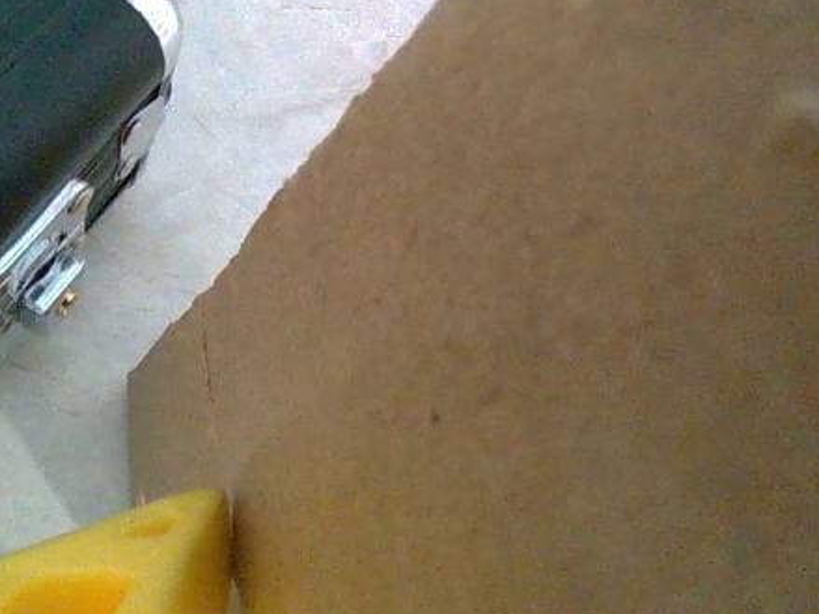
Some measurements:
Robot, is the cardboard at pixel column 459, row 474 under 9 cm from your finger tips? yes
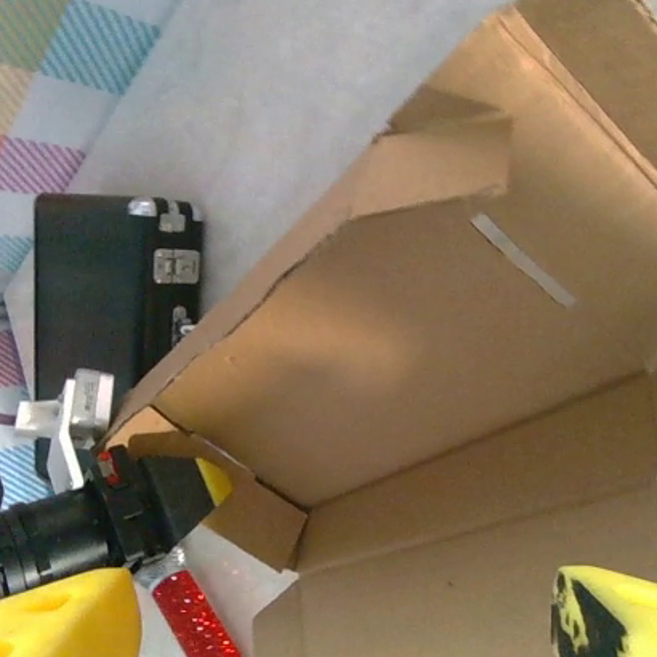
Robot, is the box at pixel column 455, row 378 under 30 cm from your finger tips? yes
